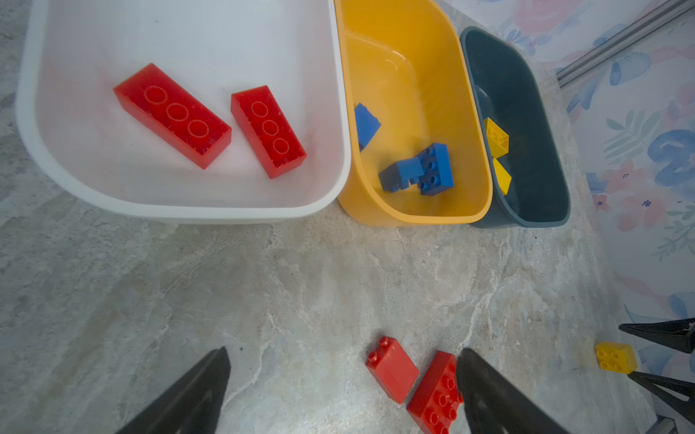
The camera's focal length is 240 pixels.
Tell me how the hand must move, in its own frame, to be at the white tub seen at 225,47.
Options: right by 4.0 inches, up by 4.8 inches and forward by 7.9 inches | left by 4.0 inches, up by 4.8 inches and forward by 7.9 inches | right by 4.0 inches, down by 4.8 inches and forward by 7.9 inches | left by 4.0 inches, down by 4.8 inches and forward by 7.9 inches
left by 4.0 inches, up by 4.8 inches and forward by 7.9 inches
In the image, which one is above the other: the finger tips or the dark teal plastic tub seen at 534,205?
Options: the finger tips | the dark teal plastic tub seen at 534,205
the dark teal plastic tub seen at 534,205
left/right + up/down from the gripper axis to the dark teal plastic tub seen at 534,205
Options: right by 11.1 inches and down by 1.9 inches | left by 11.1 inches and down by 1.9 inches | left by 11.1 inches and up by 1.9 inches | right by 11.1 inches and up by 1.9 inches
right by 11.1 inches and down by 1.9 inches
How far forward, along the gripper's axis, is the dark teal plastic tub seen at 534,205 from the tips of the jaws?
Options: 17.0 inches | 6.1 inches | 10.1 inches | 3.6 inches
10.1 inches
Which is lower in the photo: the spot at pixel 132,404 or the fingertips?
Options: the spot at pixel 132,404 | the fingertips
the spot at pixel 132,404
